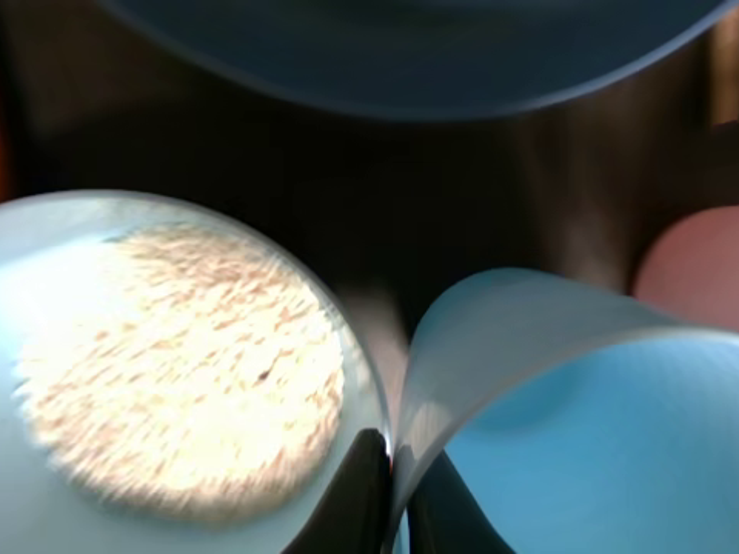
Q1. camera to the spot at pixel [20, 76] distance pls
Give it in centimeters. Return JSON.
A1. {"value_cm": 13.7}

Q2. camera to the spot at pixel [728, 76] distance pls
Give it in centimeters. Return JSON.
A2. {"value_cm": 14.5}

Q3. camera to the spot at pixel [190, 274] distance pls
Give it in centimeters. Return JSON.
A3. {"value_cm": 14.2}

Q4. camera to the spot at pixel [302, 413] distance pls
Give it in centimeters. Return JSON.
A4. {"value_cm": 15.3}

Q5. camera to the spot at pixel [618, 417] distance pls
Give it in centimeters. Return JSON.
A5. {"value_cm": 12.6}

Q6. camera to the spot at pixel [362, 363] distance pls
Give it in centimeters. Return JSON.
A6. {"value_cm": 15.1}

